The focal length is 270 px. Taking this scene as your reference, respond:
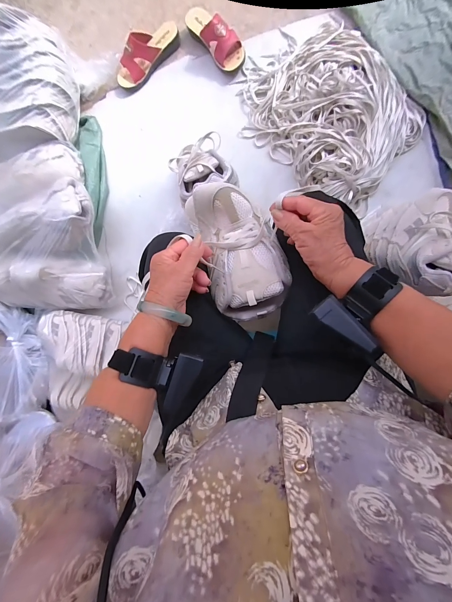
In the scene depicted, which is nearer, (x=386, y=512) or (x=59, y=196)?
(x=386, y=512)

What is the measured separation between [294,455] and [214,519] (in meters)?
0.07

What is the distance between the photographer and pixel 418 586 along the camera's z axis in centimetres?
12.7

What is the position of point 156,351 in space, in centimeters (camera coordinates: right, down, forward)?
(-7.7, 5.6, 29.5)

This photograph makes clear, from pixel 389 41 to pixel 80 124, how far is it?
0.93 m

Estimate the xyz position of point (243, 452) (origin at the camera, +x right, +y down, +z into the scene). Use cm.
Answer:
(1.4, 11.6, 20.5)

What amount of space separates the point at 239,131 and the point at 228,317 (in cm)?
65.6

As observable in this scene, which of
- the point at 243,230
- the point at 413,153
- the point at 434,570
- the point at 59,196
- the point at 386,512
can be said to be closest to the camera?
the point at 434,570

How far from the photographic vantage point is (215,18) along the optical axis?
74.1 cm

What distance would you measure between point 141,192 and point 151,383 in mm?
725

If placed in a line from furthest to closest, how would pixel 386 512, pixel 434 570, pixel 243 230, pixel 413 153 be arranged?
pixel 413 153, pixel 243 230, pixel 386 512, pixel 434 570

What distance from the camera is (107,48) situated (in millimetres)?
895

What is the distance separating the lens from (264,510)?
167mm

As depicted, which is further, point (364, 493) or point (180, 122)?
point (180, 122)

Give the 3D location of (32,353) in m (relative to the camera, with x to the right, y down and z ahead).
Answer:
(-0.568, 0.153, 0.782)

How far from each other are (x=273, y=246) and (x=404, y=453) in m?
0.27

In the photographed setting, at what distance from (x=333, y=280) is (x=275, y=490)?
8.25 inches

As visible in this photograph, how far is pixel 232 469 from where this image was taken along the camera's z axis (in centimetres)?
19.6

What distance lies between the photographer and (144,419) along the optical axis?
28.6cm

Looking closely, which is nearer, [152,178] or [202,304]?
[202,304]

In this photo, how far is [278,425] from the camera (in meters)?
0.21

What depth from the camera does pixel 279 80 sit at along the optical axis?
2.456 feet

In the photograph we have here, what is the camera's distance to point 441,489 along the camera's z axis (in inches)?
6.46
